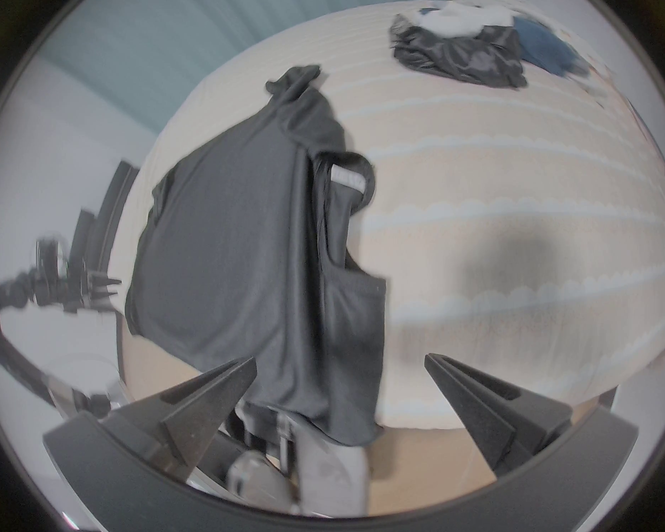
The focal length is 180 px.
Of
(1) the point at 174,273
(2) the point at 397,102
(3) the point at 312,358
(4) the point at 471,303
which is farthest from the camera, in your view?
(1) the point at 174,273

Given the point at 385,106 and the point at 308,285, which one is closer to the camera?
the point at 308,285

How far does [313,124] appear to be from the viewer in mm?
182

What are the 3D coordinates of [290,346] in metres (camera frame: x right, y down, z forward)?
(-0.037, 0.070, 0.152)

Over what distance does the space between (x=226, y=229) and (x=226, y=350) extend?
148mm

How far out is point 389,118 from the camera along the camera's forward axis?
169 millimetres

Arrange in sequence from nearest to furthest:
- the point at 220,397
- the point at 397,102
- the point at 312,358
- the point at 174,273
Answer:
the point at 220,397
the point at 312,358
the point at 397,102
the point at 174,273

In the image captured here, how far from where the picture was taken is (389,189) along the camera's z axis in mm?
154

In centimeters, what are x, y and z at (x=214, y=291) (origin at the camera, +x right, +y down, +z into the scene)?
(-14.4, 3.1, 20.4)

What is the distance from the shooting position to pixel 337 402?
4.61 inches

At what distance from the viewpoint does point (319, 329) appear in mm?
145

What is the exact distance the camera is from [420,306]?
0.422ft

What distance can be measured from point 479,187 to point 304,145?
0.18m

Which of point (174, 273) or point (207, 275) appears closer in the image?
point (207, 275)

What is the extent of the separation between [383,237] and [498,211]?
4.08 inches

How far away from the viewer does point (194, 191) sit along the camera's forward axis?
0.27m

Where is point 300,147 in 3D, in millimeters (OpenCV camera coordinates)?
(-38, -136, 191)

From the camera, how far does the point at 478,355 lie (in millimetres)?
106

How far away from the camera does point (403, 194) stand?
5.85 inches

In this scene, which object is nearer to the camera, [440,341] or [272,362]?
[440,341]

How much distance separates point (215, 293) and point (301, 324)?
5.15 inches

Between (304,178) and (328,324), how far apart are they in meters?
0.14

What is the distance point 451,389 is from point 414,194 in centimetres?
14.3
